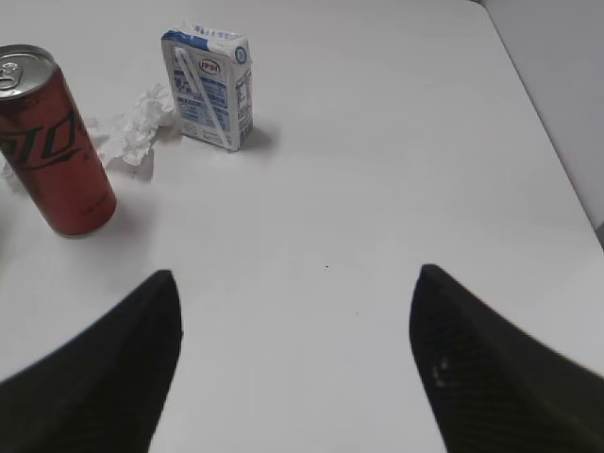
the spot at column 545, row 279 depth	38 centimetres
farther of the spot at column 25, row 401 and the spot at column 316, row 212	the spot at column 316, row 212
camera-to-spot at column 427, row 13 distance	63 centimetres
farther one between the spot at column 370, row 114 and the spot at column 3, row 181	the spot at column 370, row 114
depth to the spot at column 394, row 108	50 centimetres
